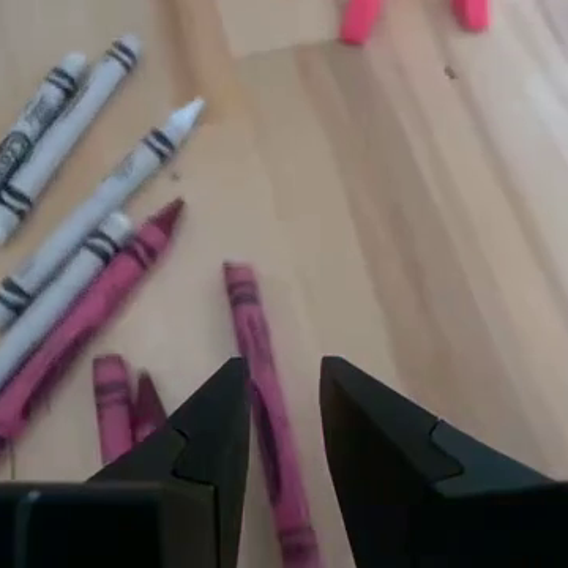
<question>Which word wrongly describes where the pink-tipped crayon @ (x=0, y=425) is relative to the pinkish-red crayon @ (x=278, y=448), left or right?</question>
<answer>right</answer>
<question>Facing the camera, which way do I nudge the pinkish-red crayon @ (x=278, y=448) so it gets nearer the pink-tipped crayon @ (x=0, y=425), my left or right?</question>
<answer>right</answer>
